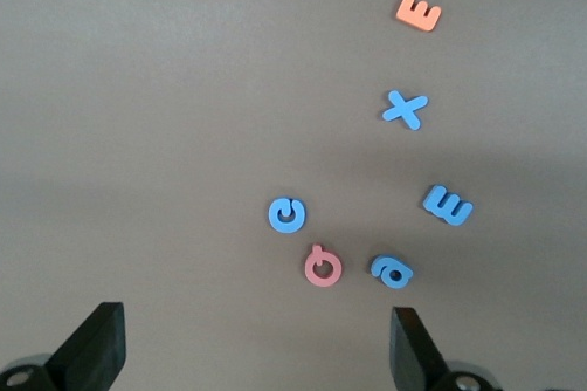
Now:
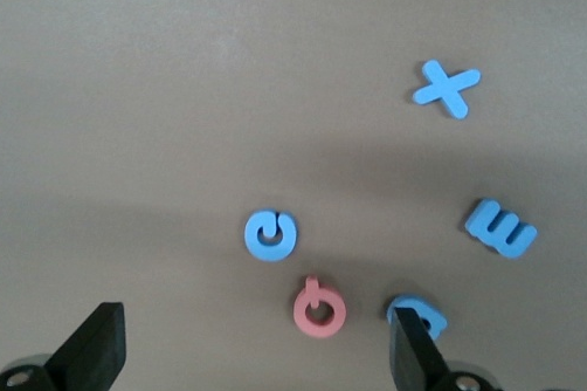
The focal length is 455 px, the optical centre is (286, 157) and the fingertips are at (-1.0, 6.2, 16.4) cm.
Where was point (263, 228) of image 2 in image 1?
[281, 210]
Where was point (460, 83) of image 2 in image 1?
[414, 105]
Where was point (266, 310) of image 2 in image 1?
[284, 269]
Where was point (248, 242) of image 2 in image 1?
[271, 221]
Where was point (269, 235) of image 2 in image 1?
[286, 215]
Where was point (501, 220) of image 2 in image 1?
[447, 199]
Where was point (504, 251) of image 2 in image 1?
[450, 220]
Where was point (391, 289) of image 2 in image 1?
[373, 251]
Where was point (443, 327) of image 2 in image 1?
[411, 276]
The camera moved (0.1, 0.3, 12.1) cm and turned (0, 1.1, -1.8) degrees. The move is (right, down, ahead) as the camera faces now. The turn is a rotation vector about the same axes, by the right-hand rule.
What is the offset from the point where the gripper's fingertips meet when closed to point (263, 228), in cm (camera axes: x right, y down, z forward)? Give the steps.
In image 1: (281, 210)
Lens distortion: small
Without the rotation = (281, 210) rotated by (0, -1.1, 1.8) degrees = (271, 210)
Shift in y = 210 − 228 = -18 px
Pixels from centre = 210 − 157 = 53 px
Depth = (focal length × move down − pixels from centre × move ahead) ÷ shift = (455 × 0.3 − 53 × 12.1) ÷ (-18) = (136.5 − 641.3) ÷ (-18) = -504.8 ÷ (-18) = 28.0 cm
Right of the camera = (x − centre x) × depth ÷ focal length = (263 − 286) × 28.0 ÷ 455 = -1.4 cm
Down from the camera = (y − centre y) × depth ÷ focal length = (228 − 157) × 28.0 ÷ 455 = 4.4 cm
Offset = (right, down, depth) − fingertips = (-1.4, 4.4, 28.0) − (-1.0, 6.2, 16.4) = (-0.4, -1.8, 11.6) cm
If I closed now, would that point be between the fingertips? no
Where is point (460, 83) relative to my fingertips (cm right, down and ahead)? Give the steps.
In image 1: (414, 105)
Lens distortion: small
Without the rotation = (414, 105) rotated by (0, -1.1, 1.8) degrees = (406, 109)
Shift in x = 406 − 460 = -54 px
Pixels from centre = 406 − 286 = 120 px
Depth = (focal length × move right − pixels from centre × move ahead) ÷ shift = (455 × 0.1 − 120 × 12.1) ÷ (-54) = (45.5 − 1452) ÷ (-54) = -1406.5 ÷ (-54) = 26.0 cm
Right of the camera = (x − centre x) × depth ÷ focal length = (460 − 286) × 26.0 ÷ 455 = 9.9 cm
Down from the camera = (y − centre y) × depth ÷ focal length = (83 − 157) × 26.0 ÷ 455 = -4.2 cm
Offset = (right, down, depth) − fingertips = (9.9, -4.2, 26.0) − (-1.0, 6.2, 16.4) = (10.9, -10.4, 9.6) cm
If I closed now, would that point be between the fingertips? no
